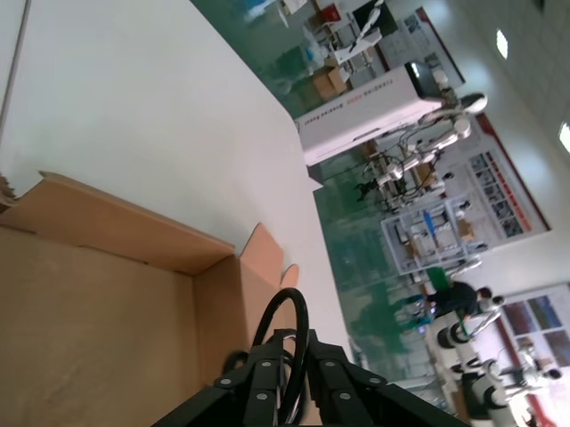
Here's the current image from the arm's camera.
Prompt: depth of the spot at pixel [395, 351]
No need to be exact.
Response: Approximately 3.7m.

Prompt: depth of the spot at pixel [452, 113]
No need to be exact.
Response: Approximately 2.2m.

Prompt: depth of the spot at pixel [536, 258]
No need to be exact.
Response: Approximately 5.0m.

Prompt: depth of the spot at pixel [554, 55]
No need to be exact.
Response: Approximately 4.5m.

